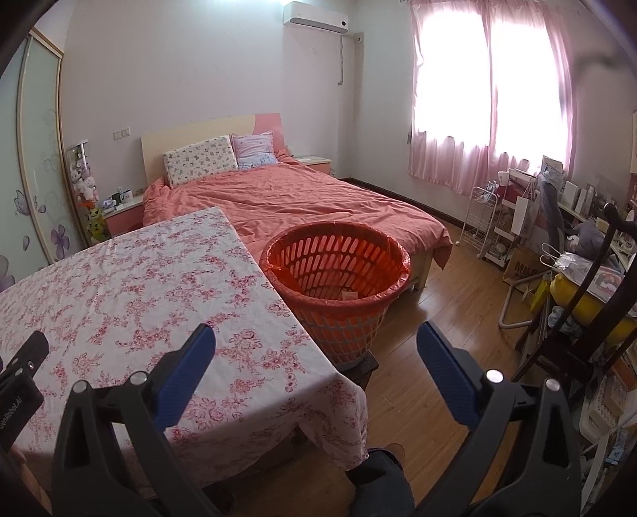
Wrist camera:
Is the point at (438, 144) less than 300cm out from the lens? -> Yes.
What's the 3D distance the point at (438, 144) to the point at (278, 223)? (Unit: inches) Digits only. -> 79.7
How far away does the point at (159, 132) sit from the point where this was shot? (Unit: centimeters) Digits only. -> 169.7
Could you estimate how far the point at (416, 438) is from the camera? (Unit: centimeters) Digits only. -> 71.4
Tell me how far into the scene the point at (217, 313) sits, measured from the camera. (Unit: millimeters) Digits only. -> 305
